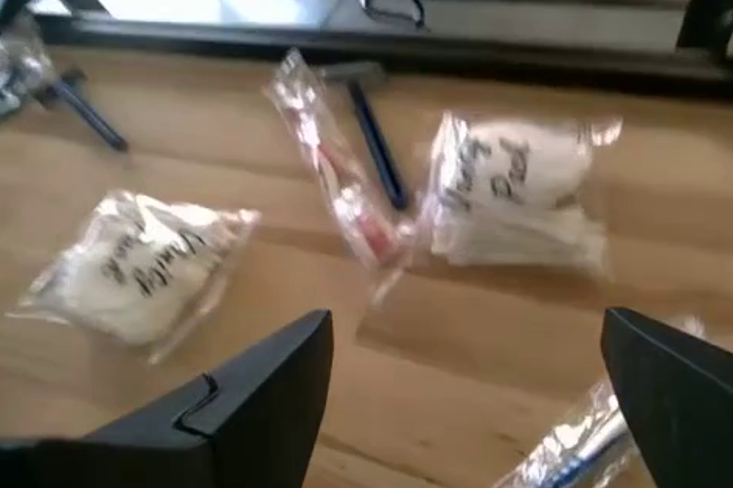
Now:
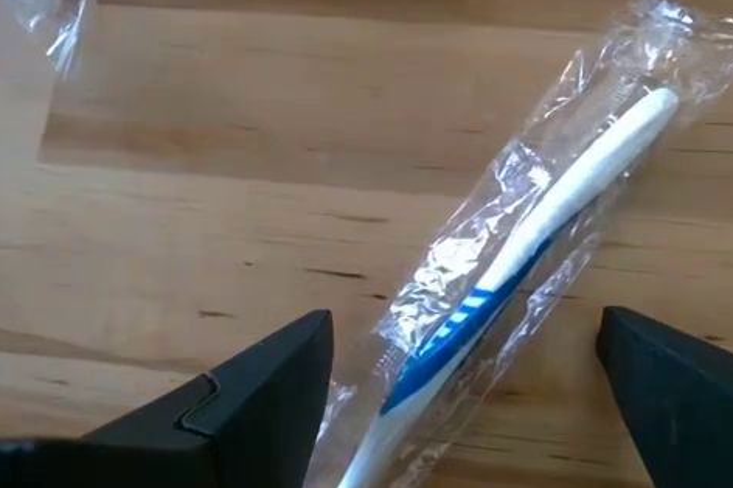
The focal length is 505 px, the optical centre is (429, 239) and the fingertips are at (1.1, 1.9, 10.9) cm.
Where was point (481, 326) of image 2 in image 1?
[575, 478]
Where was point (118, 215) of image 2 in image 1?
[388, 381]
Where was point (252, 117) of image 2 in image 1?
[463, 341]
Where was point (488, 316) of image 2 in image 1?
[580, 472]
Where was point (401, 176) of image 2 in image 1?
[541, 385]
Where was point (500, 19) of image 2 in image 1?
[599, 309]
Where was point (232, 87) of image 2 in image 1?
[455, 324]
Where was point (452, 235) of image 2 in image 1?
[566, 423]
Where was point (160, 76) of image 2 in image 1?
[421, 313]
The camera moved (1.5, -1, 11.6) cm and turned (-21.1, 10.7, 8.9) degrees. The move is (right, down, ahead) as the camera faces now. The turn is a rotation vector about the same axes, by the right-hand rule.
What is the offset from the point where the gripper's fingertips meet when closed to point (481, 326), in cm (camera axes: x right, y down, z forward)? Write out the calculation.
Same point in image 1: (575, 478)
Lens distortion: small
With the camera's turn undone = (575, 478) rotated by (21.1, -10.7, -8.9) degrees = (485, 257)
Shift in y = 257 - 326 = -69 px
Pixels from centre = 257 - 239 = 18 px
Depth = (focal length × move down - pixels from centre × move ahead) / shift = (505 × (-1) - 18 × 11.6) / (-69) = (-505 - 208.8) / (-69) = -713.8 / (-69) = 10.3 cm
Right of the camera = (x - centre x) × depth / focal length = (481 - 429) × 10.3 / 505 = 1.1 cm
Down from the camera = (y - centre y) × depth / focal length = (326 - 239) × 10.3 / 505 = 1.8 cm
Offset = (right, down, depth) - fingertips = (1.1, 1.8, 10.3) - (1.1, 1.9, 10.9) = (0.0, -0.1, -0.6) cm
Between the fingers? yes
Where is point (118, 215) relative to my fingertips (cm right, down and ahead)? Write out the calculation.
Same point in image 1: (388, 381)
Lens distortion: small
With the camera's turn undone = (388, 381) rotated by (21.1, -10.7, -8.9) degrees = (301, 205)
Shift in x = 301 - 118 = 183 px
Pixels from centre = 301 - 429 = -128 px
Depth = (focal length × move right - pixels from centre × move ahead) / shift = (505 × 1.5 - (-128) × 11.6) / 183 = (757.5 - (-1484.8)) / 183 = 2242.3 / 183 = 12.3 cm
Right of the camera = (x - centre x) × depth / focal length = (118 - 429) × 12.3 / 505 = -7.6 cm
Down from the camera = (y - centre y) × depth / focal length = (215 - 239) × 12.3 / 505 = -0.6 cm
Offset = (right, down, depth) - fingertips = (-7.6, -0.6, 12.3) - (1.1, 1.9, 10.9) = (-8.7, -2.5, 1.4) cm
Between the fingers? no
